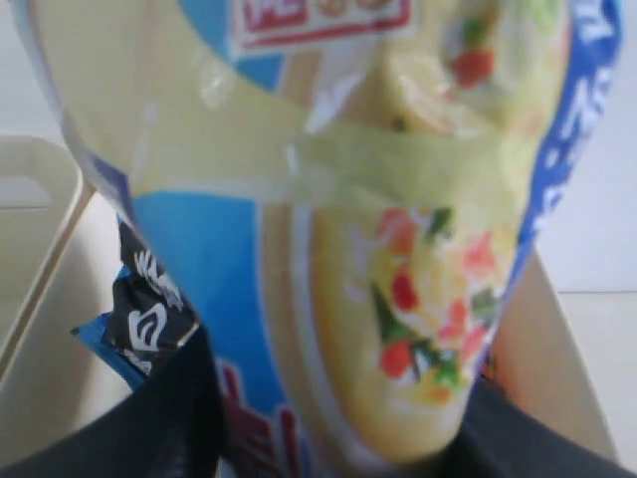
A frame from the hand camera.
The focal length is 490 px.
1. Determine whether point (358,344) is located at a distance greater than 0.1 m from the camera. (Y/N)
N
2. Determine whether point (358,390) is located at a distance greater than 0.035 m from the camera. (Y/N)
Y
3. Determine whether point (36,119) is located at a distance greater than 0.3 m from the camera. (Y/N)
N
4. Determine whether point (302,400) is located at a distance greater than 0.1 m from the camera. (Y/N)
N
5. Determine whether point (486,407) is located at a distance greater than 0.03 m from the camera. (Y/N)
Y
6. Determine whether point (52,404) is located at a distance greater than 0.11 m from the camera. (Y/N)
Y
